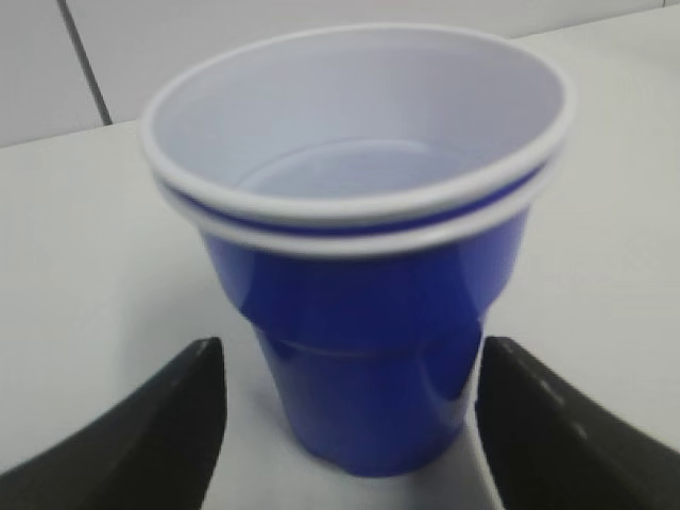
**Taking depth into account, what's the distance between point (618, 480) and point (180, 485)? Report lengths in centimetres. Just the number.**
7.0

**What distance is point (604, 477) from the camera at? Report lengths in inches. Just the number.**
2.6

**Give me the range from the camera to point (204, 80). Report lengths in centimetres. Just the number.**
11.1

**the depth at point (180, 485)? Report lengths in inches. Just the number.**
3.7

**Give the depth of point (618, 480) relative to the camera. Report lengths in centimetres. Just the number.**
6.5

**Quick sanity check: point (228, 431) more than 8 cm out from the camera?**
yes

